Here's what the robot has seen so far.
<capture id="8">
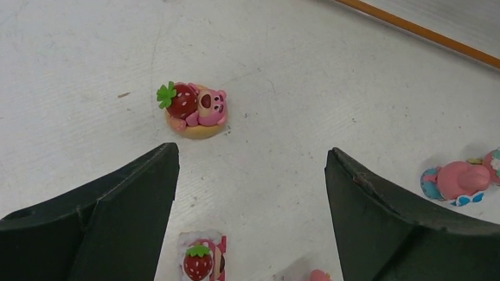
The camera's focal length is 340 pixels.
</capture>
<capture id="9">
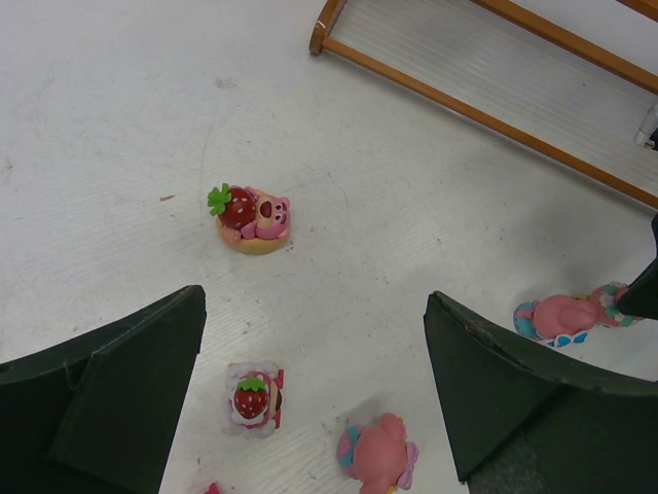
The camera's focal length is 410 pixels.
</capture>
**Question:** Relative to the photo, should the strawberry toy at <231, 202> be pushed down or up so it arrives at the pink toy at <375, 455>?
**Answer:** down

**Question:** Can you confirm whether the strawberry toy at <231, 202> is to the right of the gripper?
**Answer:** No.

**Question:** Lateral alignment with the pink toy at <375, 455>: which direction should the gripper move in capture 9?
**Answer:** right

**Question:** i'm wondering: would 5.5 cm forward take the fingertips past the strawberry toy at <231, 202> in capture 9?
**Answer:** No.

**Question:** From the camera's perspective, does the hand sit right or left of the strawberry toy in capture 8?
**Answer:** right

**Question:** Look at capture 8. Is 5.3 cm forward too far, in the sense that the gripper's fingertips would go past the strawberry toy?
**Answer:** No.

